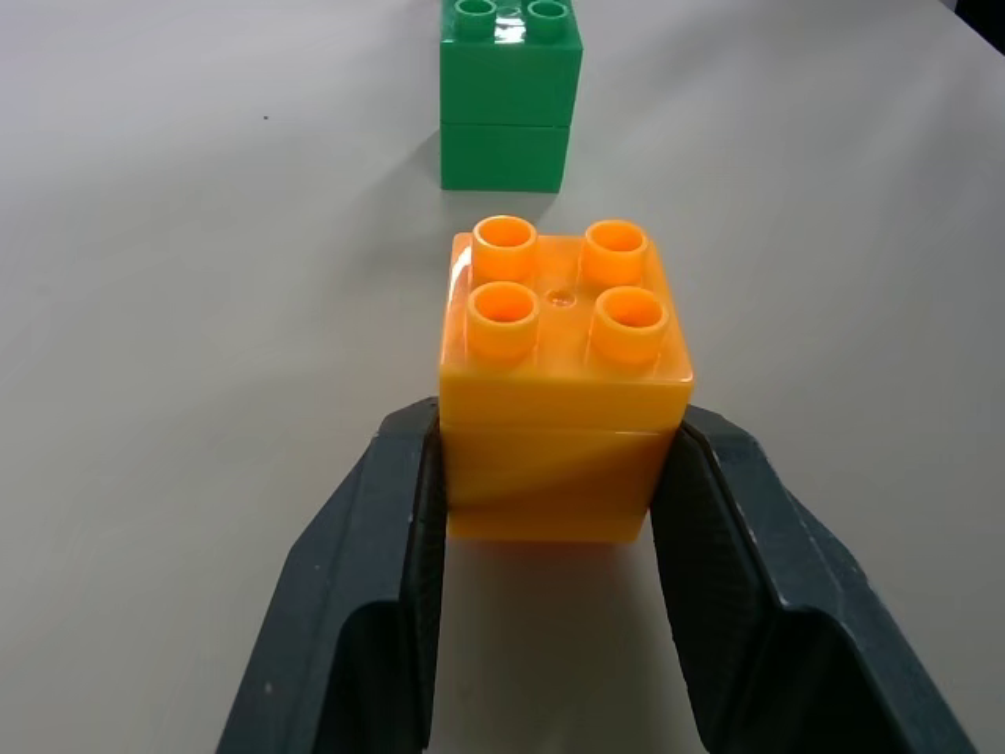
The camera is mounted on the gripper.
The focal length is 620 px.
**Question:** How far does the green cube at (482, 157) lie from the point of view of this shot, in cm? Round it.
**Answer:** About 16cm.

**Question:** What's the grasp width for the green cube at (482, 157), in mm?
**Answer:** About 17mm.

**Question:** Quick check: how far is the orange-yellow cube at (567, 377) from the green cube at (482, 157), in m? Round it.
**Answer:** About 0.10m.

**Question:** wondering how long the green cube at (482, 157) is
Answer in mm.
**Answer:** About 31mm.

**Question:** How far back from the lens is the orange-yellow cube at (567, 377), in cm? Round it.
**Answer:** About 8cm.

